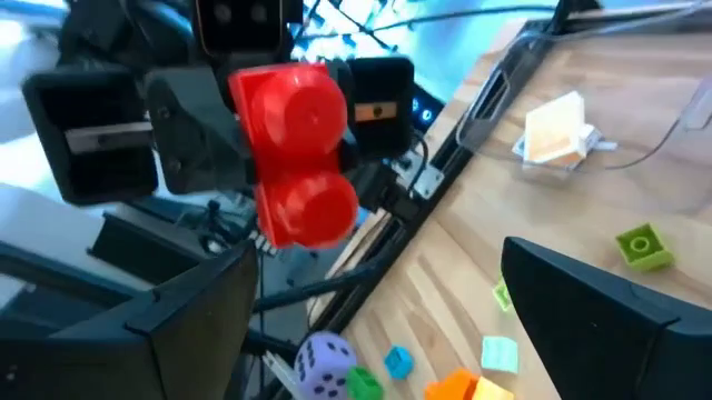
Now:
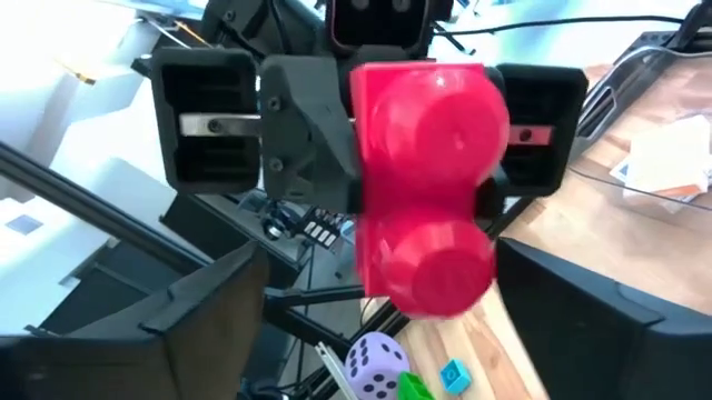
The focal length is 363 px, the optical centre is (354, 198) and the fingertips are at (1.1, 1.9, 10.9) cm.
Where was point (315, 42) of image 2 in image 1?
[188, 54]
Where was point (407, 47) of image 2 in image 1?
[270, 53]
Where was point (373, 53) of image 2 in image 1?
[243, 61]
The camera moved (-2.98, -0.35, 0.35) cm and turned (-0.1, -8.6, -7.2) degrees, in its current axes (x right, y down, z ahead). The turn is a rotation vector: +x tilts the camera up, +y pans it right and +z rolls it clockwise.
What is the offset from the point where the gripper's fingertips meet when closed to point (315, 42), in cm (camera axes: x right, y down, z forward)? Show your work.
Same point in image 1: (188, 54)
Lens distortion: small
Corrected for the turn = (188, 54) rotated by (0.1, 8.6, 7.2) degrees = (268, 45)
Disparity in x = 268 - 315 = -47 px
Pixels from centre = 268 - 354 = -86 px
Depth = (focal length · move right - pixels from centre · move ahead) / disparity = (363 · (-2.98) - (-86) · 0.35) / (-47) = (-1081.74 - (-30.1)) / (-47) = -1051.64 / (-47) = 22.4 cm
Right of the camera = (x - centre x) · depth / focal length = (315 - 354) · 22.4 / 363 = -2.4 cm
Down from the camera = (y - centre y) · depth / focal length = (42 - 198) · 22.4 / 363 = -9.6 cm
Offset = (right, down, depth) - fingertips = (-2.4, -9.6, 22.4) - (1.1, 1.9, 10.9) = (-3.5, -11.5, 11.5) cm
Between the fingers? no
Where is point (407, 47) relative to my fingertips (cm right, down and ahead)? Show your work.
Same point in image 1: (270, 53)
Lens distortion: small
Corrected for the turn = (270, 53) rotated by (0.1, 8.6, 7.2) degrees = (344, 49)
Disparity in x = 344 - 407 = -63 px
Pixels from centre = 344 - 354 = -10 px
Depth = (focal length · move right - pixels from centre · move ahead) / disparity = (363 · (-2.98) - (-10) · 0.35) / (-63) = (-1081.74 - (-3.5)) / (-63) = -1078.24 / (-63) = 17.1 cm
Right of the camera = (x - centre x) · depth / focal length = (407 - 354) · 17.1 / 363 = 2.5 cm
Down from the camera = (y - centre y) · depth / focal length = (47 - 198) · 17.1 / 363 = -7.1 cm
Offset = (right, down, depth) - fingertips = (2.5, -7.1, 17.1) - (1.1, 1.9, 10.9) = (1.4, -9.0, 6.2) cm
Between the fingers? no
